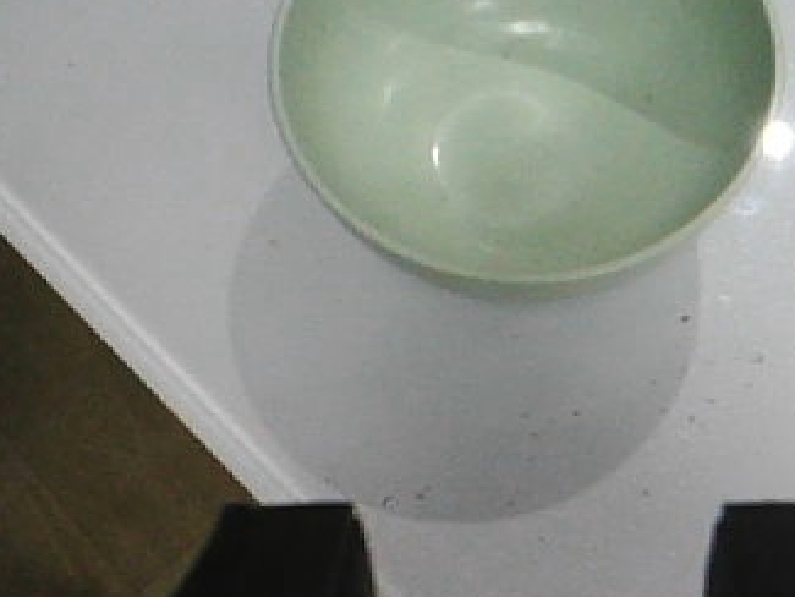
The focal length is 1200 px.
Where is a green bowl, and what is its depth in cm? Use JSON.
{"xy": [527, 55], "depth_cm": 36.1}
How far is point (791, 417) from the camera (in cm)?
33.7
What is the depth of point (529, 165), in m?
0.355
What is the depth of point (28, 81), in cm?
38.2
